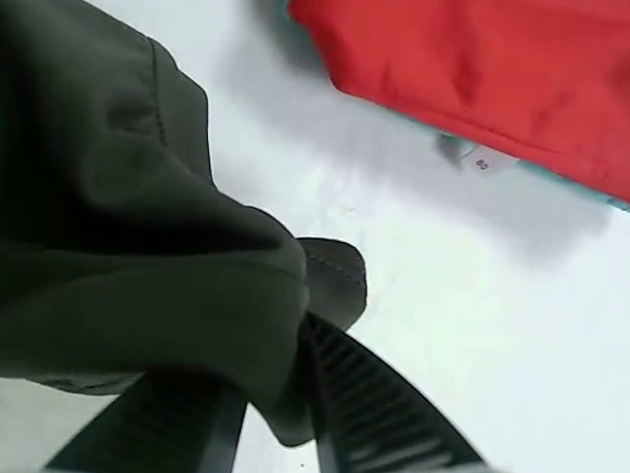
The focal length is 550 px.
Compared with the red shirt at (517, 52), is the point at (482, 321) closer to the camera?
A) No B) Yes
A
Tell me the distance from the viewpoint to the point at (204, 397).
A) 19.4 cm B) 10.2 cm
B
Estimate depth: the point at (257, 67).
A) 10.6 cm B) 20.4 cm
B
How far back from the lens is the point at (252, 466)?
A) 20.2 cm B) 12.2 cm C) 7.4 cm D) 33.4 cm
A
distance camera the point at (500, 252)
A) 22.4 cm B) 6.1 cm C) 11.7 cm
A
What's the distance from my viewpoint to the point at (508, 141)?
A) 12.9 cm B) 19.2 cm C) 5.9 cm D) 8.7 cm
B
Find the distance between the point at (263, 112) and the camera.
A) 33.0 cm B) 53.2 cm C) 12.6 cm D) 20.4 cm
D
